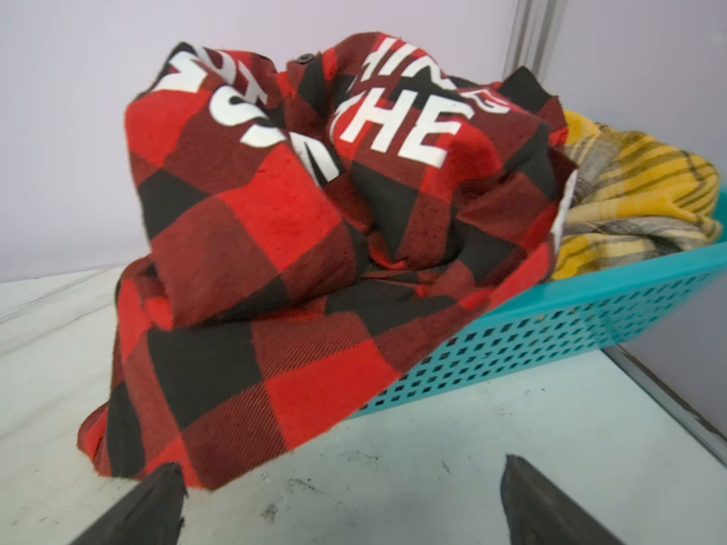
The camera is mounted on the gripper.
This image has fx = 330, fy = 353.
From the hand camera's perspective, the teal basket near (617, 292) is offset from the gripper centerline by 1.3 cm up.
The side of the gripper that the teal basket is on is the right.
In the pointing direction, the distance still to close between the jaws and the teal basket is 8.0 cm.
